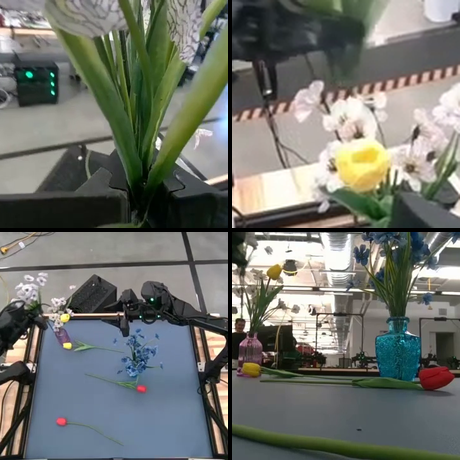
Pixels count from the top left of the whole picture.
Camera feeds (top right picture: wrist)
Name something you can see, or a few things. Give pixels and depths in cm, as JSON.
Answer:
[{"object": "yellow bud", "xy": [361, 165], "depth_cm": 31.5}]

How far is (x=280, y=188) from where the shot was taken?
29.26 inches

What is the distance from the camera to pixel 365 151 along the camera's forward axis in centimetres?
31.9

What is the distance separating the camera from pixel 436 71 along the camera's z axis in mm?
2798

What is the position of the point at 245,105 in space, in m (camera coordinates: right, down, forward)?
(-0.500, -0.042, 2.434)

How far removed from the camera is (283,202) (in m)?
0.714

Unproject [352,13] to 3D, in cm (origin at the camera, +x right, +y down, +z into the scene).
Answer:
(0.3, -7.6, 39.0)

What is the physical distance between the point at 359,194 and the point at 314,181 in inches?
1.41

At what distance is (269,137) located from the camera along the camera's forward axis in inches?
85.17

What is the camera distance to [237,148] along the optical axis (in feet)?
6.934

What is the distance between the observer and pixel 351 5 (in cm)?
38.8

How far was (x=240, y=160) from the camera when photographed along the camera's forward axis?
203.6cm
